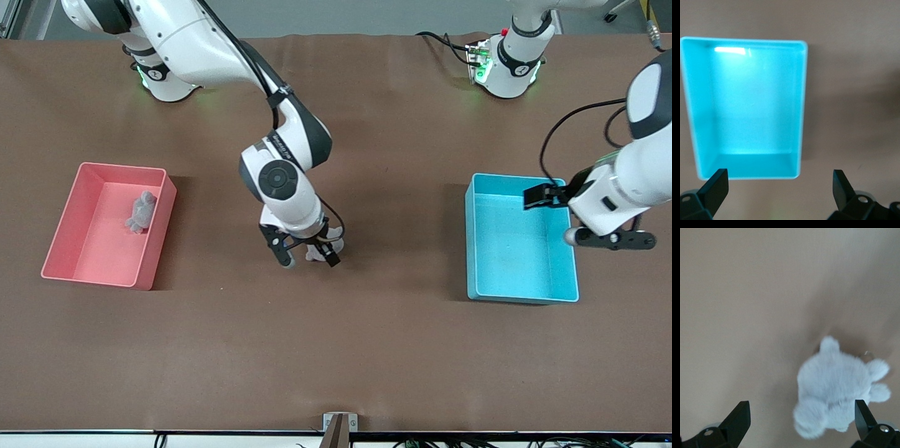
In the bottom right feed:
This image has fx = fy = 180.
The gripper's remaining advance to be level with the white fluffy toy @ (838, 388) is 3.0 centimeters.
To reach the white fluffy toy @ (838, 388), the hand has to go right.
